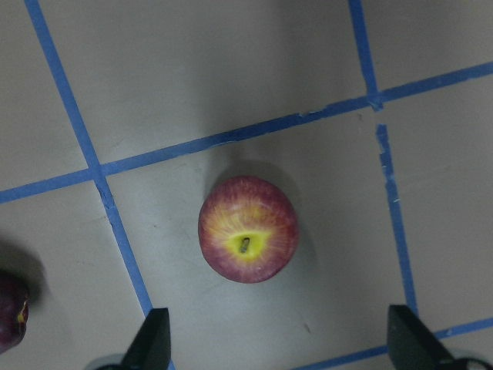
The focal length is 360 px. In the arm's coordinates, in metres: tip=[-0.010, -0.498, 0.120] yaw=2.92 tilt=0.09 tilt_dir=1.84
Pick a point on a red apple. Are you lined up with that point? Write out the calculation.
Red apple: at (249, 234)
Where the gripper would land: (261, 243)
Error right in the image ≈ -0.009 m
Error up in the image ≈ 0.006 m
Image right, in the arm's axes = (cos(yaw), sin(yaw)) = (cos(2.92), sin(2.92)) = (-0.976, 0.220)
Image up, in the arm's axes = (-sin(yaw), cos(yaw)) = (-0.220, -0.976)
Move = error right × image right + error up × image up = -0.009 × (-0.976, 0.220) + 0.006 × (-0.220, -0.976) = (0.007, -0.008) m
New position = tip + move = (-0.010, -0.498) + (0.007, -0.008) = (-0.003, -0.506) m
Length of the move = √(0.007² + (-0.008)²) = 0.011 m
Lined up (within 0.02 m)? 0.011 < 0.02, so yes
